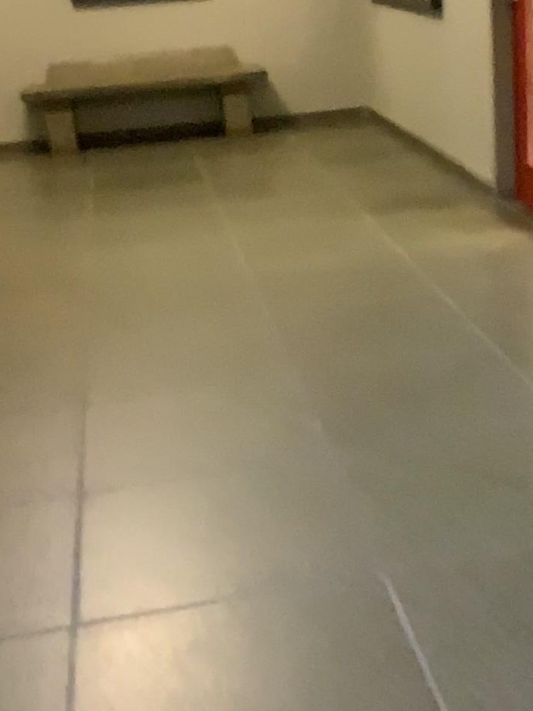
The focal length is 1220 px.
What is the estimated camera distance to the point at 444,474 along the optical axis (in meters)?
3.19

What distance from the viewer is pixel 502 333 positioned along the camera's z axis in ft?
13.8

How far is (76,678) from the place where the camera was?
2.49 m

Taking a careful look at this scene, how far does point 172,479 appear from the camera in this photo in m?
3.31

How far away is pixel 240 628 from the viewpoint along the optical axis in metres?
2.60

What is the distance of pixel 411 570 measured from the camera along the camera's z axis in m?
2.74

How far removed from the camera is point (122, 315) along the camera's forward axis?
15.6ft

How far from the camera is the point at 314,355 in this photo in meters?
4.13

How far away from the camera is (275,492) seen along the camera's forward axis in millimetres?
3186
